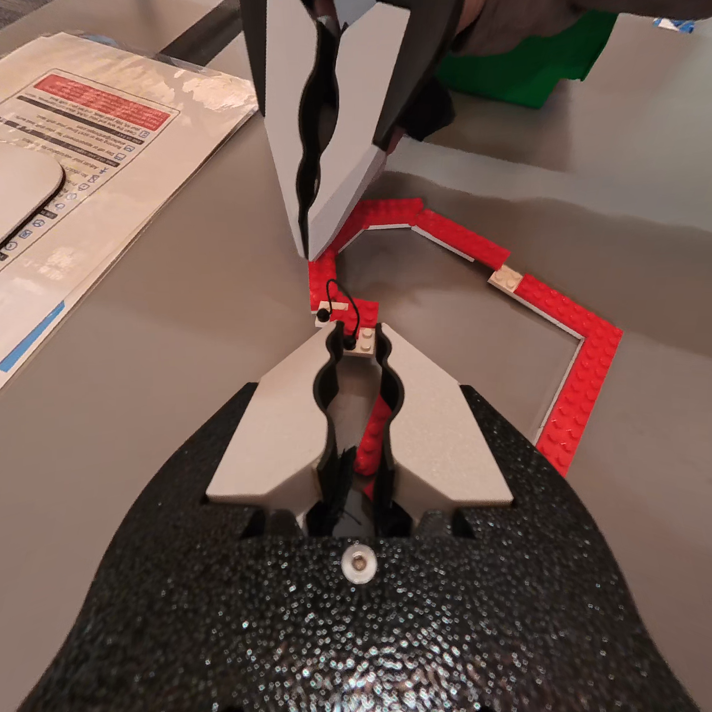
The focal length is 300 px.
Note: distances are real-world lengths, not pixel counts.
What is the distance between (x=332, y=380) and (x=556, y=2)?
0.246m

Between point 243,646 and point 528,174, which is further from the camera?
point 528,174

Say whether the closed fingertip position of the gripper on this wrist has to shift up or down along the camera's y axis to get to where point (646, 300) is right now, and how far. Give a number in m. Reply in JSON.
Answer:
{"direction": "up", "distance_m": 0.020}

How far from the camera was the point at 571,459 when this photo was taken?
14.4 centimetres

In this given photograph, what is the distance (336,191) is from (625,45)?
45.1cm

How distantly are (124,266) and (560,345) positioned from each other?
266 millimetres

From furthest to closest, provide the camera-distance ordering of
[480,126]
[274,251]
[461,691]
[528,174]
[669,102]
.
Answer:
[669,102]
[480,126]
[528,174]
[274,251]
[461,691]

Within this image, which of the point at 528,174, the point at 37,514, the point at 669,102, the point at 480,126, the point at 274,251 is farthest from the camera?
the point at 669,102

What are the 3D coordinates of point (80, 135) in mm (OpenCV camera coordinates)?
(-205, -164, 222)

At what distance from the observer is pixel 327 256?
0.179 metres

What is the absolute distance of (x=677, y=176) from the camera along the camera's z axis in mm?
245

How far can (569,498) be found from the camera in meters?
0.064

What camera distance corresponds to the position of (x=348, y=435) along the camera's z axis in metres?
0.150

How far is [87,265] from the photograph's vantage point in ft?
0.586

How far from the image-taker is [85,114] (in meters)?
0.231

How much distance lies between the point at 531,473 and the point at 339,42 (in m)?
0.164

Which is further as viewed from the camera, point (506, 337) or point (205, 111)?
point (205, 111)

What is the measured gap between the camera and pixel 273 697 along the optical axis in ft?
0.122

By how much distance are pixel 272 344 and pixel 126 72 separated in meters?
0.293

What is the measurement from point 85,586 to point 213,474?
113 mm

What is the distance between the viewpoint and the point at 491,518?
60 millimetres

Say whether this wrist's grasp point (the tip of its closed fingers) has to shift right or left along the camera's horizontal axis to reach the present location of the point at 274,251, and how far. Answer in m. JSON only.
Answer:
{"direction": "left", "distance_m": 0.053}

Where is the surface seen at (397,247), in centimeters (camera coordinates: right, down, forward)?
(2.8, -7.3, 19.9)

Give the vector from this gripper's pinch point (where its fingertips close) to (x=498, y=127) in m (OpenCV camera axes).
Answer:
(0.123, -0.183, 0.106)

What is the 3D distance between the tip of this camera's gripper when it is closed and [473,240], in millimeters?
105

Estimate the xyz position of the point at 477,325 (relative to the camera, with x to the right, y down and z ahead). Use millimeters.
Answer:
(73, -18, 179)

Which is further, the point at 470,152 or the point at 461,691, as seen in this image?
the point at 470,152
